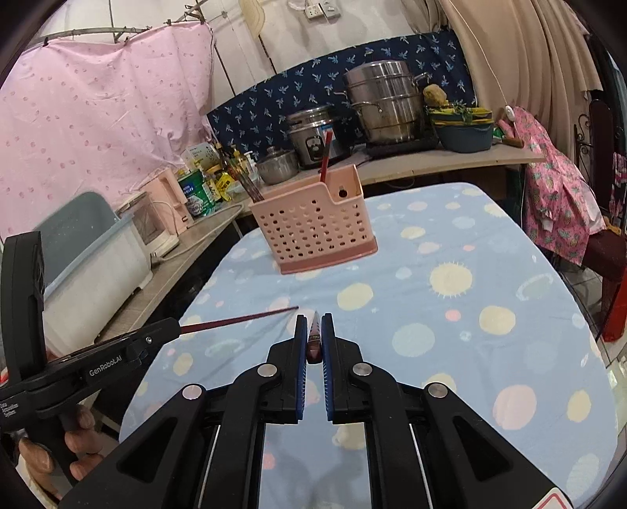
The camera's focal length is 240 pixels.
1. How far is the red chopstick at (323, 174) from where the picture was taken? Tell me briefly.
Depth: 0.349 m.
2. Confirm or deny: the basket at (312, 223) is wider than 0.1 m.
Yes.
3. How far away from the viewer does the basket at (312, 223) sit? Tell me briefly.
Maybe 0.388 m.
